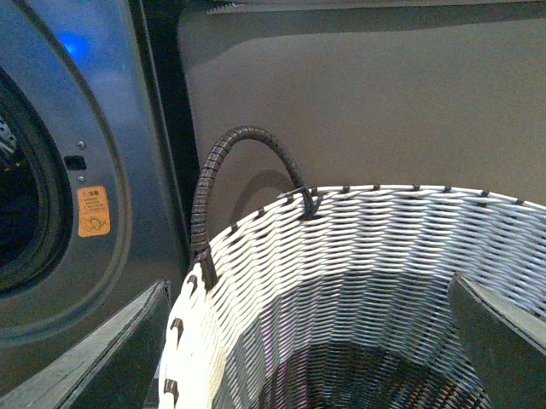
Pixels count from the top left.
Give the end-effector-frame move to the woven basket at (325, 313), all three parts. [centimeters] Answer in a sentence. Head 5.8 cm to the right, 26.2 cm down and 23.2 cm forward.
